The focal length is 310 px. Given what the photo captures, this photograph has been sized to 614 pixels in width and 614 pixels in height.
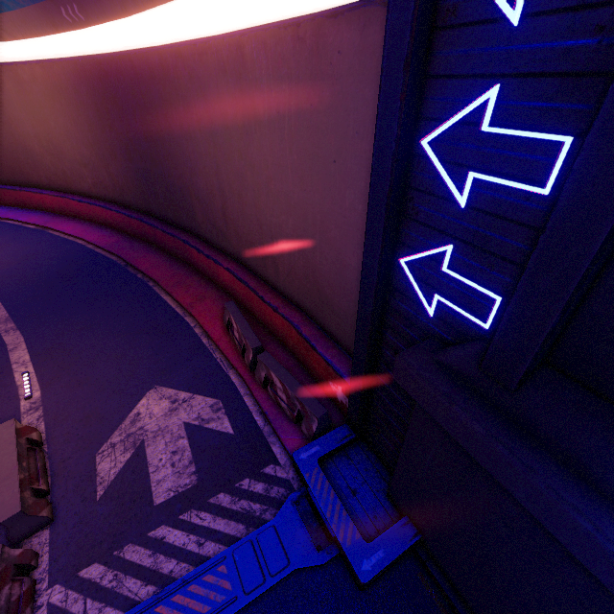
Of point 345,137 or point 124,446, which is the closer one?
point 345,137

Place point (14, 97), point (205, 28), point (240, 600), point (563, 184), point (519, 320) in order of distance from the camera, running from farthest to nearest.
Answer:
point (14, 97), point (205, 28), point (240, 600), point (519, 320), point (563, 184)

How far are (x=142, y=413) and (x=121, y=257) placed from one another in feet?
31.9

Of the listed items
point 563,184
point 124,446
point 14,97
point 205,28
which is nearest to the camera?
point 563,184

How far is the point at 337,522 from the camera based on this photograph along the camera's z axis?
5.63 meters

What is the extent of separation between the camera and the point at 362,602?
5094mm

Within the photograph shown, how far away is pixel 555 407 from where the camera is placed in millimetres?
2869

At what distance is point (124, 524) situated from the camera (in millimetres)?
6059

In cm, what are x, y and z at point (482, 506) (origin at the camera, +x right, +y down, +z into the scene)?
(218, 248, 383)

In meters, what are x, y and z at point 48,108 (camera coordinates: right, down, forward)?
(-13.24, -10.15, 15.73)

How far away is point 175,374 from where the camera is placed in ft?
29.8

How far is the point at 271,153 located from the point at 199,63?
3593 mm

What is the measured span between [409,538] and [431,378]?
12.3ft

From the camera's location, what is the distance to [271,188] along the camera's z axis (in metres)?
7.83

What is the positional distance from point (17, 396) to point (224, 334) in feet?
19.1

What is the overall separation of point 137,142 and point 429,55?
13.8 m

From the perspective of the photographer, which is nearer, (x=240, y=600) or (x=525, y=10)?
(x=525, y=10)

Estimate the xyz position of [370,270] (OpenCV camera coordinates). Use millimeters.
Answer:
(942, -546, 4535)

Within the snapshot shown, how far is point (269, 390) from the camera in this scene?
26.7 ft

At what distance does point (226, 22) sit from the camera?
7.24 meters

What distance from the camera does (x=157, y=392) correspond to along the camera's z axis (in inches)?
338

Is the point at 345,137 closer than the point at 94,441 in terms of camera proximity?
Yes

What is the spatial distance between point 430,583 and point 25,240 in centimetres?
2288
